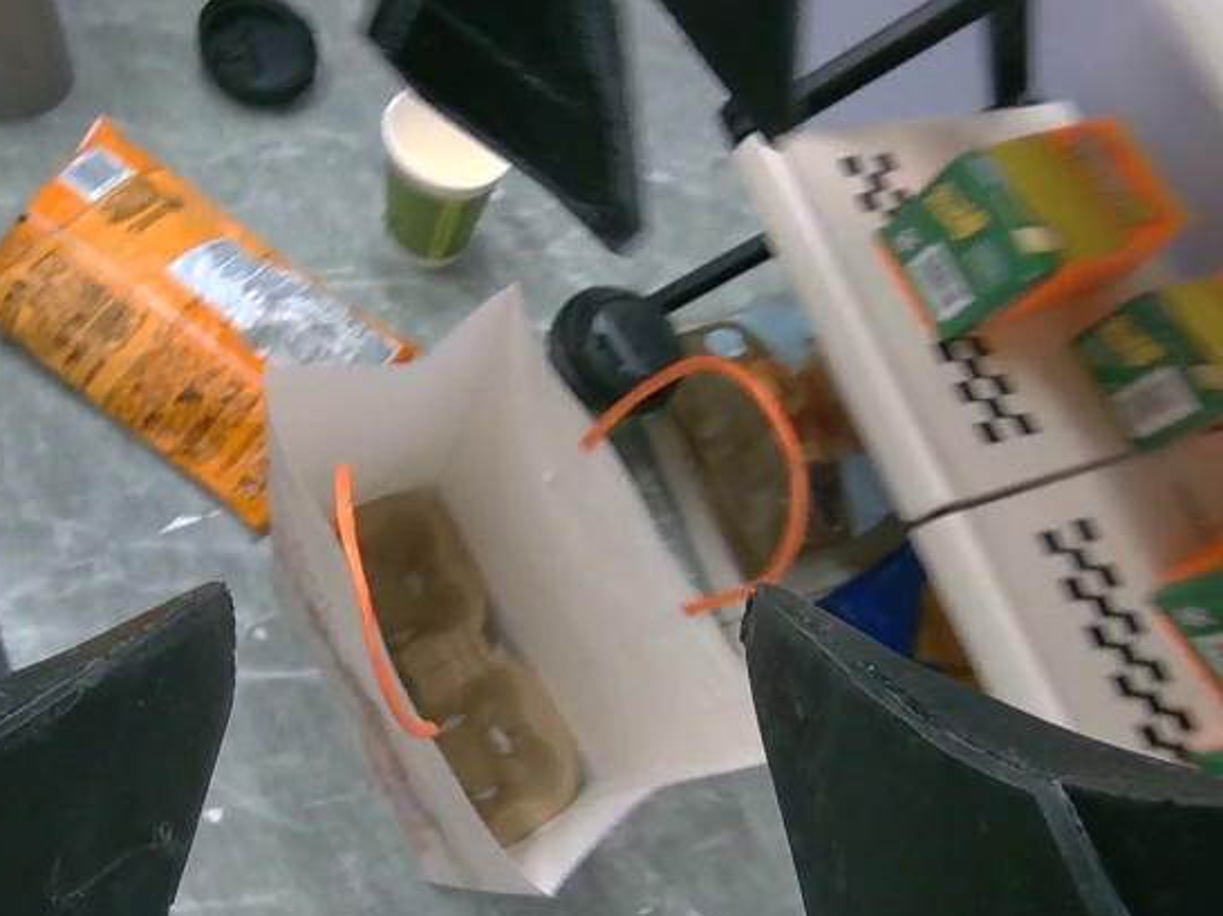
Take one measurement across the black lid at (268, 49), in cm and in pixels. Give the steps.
Real size ≈ 8.7 cm
Edges: (200, 49), (314, 49)
Apparent size = 314 - 200 = 114 px
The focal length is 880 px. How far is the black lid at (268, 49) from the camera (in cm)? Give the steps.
Depth = focal length * real size / apparent size = 880 * 8.7 / 114 = 67.2 cm
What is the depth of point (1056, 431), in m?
0.460
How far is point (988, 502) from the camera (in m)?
0.429
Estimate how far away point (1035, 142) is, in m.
0.436
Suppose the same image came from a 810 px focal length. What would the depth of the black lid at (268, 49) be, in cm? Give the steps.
Depth = focal length * real size / apparent size = 810 * 8.7 / 114 = 61.8 cm
